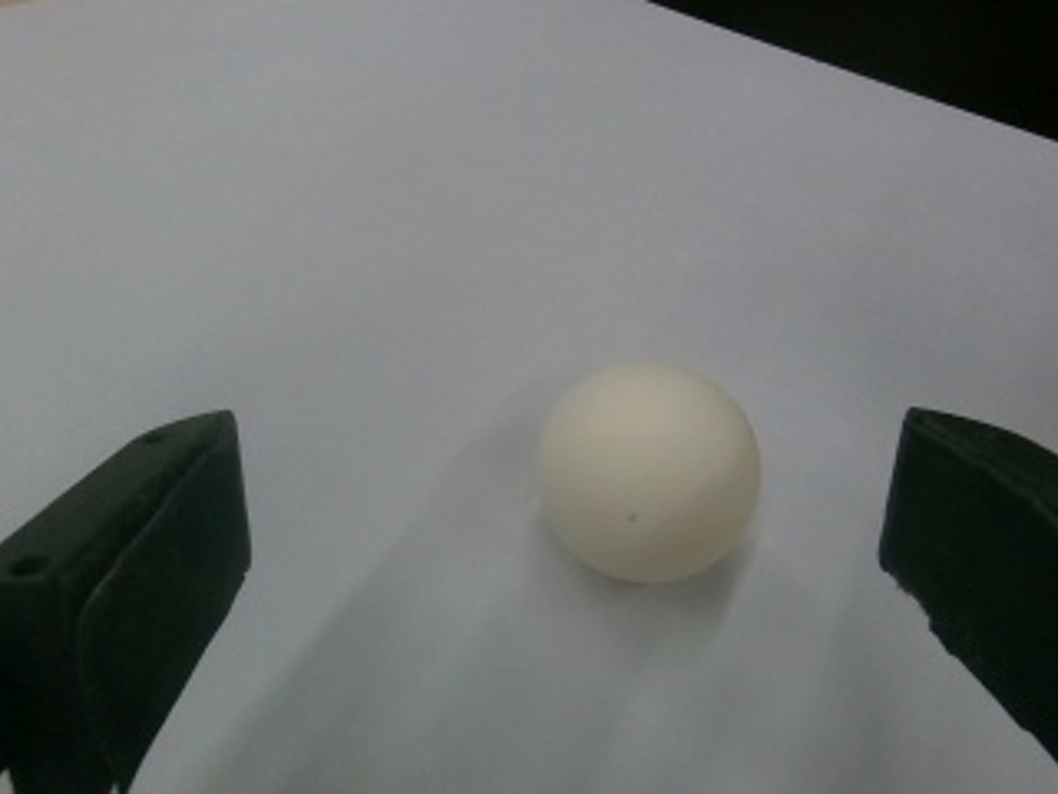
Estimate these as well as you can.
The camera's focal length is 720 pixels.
required jaw opening for the white ball near (646,444) ... 3.8 centimeters
